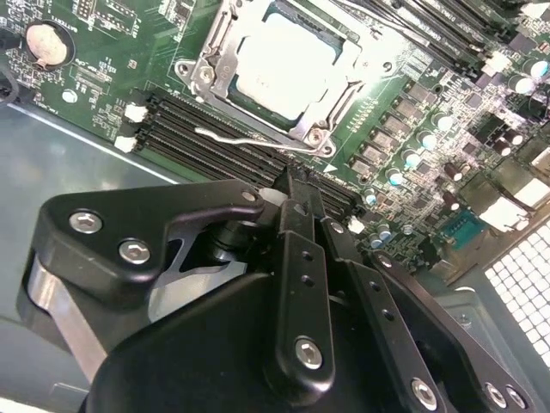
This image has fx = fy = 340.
The camera depth at the surface at (x=247, y=323) is 7.2 centimetres.
The camera depth at the surface at (x=339, y=226) is 12.9 centimetres.
The camera depth at the surface at (x=33, y=286) is 7.2 centimetres.
The camera depth at the surface at (x=166, y=274) is 9.0 centimetres.
